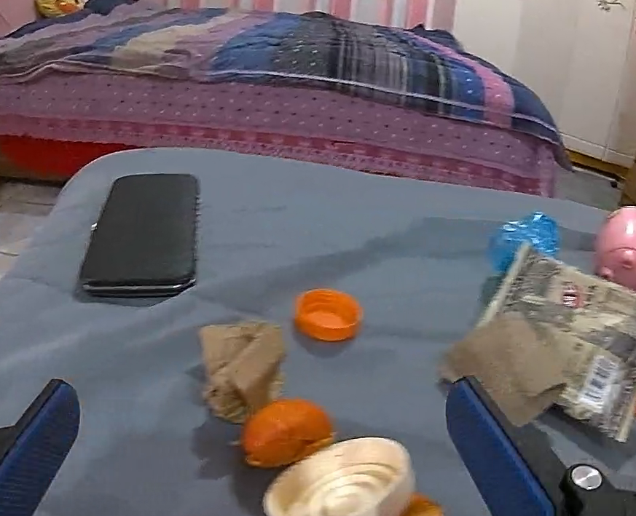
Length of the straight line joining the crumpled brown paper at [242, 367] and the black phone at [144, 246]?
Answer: 0.153 m
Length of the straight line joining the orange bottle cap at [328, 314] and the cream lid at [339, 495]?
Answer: 0.136 m
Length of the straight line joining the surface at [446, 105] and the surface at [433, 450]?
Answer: 1.090 m
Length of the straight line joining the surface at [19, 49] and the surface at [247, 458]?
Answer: 1.591 m
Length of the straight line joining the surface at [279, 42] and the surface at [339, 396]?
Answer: 1.204 m
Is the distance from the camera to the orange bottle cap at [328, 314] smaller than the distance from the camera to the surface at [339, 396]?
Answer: no
